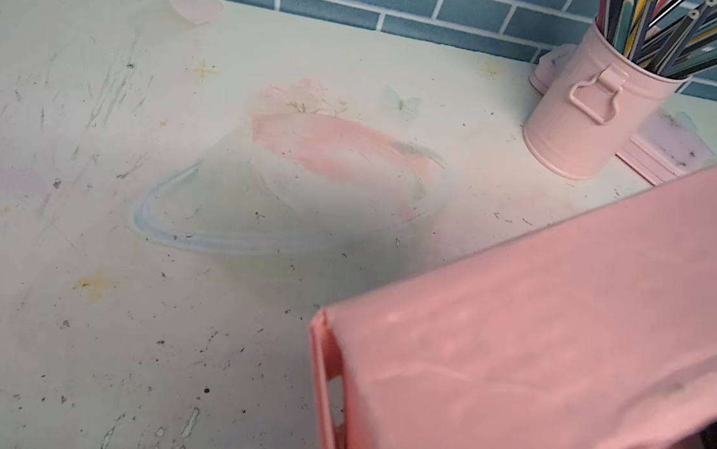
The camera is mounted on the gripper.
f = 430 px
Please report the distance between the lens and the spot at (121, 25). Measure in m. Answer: 0.425
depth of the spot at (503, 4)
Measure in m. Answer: 0.552
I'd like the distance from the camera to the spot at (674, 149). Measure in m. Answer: 0.486
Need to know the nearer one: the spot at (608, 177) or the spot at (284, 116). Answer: spot at (284, 116)
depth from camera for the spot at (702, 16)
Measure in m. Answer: 0.322
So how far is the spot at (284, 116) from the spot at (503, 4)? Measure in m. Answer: 0.324
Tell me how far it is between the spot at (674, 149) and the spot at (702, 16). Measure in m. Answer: 0.204
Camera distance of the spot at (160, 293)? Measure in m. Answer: 0.284
